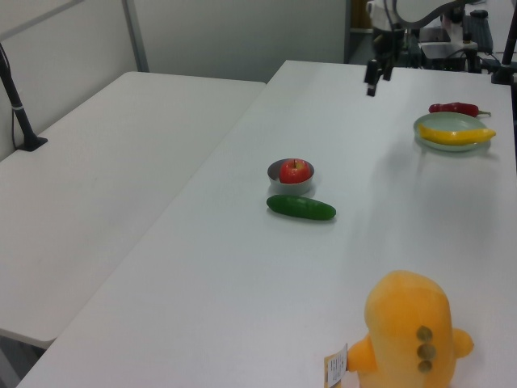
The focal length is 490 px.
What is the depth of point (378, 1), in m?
1.106
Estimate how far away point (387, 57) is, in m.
1.204
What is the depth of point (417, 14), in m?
0.976
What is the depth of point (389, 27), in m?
1.120
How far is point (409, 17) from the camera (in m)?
0.987
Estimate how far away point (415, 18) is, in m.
0.984
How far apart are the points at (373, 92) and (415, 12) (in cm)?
28.1
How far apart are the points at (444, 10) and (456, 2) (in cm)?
2.5
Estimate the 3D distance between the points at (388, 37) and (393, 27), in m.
0.028
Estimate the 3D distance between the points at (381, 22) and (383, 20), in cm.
0.6
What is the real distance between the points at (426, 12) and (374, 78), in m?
0.234
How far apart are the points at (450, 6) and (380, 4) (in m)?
0.193
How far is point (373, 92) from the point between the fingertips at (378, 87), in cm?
5.1
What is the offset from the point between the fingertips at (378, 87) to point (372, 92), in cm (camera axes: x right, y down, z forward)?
-2.5, 2.2, -4.5
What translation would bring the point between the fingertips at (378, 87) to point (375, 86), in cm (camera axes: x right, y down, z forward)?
-2.1, 0.9, -5.3
